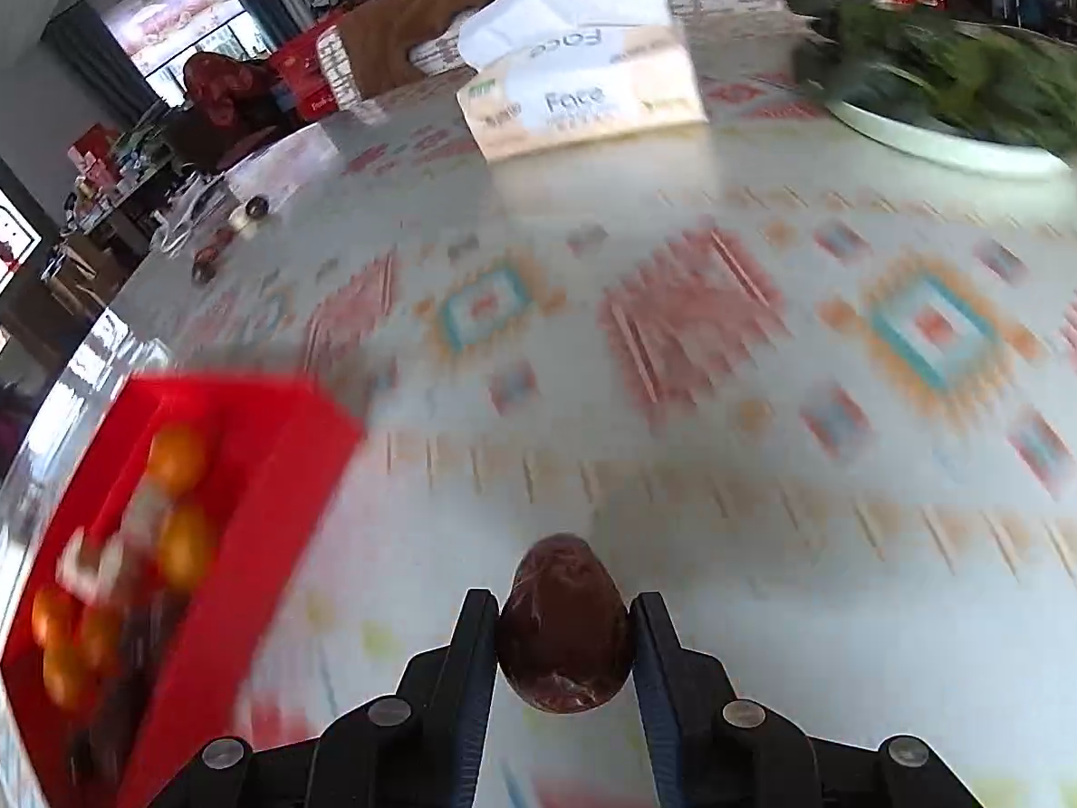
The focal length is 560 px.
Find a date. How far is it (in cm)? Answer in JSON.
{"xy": [562, 624], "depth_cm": 10.7}
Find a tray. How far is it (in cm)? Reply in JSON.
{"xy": [248, 506], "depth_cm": 17.4}
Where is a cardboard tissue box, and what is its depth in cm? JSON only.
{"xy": [579, 101], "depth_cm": 27.1}
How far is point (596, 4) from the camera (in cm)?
24.3
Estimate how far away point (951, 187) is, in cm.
18.7
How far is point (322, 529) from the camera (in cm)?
20.4
